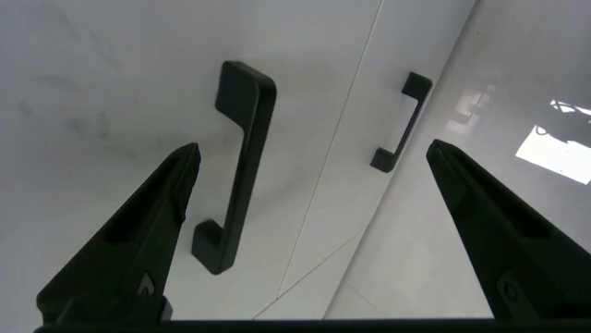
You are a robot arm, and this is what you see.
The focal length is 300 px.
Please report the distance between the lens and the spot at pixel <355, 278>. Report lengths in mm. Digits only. 649
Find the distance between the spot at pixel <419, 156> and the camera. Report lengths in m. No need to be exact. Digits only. 0.50
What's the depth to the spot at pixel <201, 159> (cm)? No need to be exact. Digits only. 14
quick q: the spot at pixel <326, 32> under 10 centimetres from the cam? nope
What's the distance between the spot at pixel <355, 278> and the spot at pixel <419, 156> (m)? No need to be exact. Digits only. 0.30
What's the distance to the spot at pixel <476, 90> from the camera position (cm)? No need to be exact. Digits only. 43
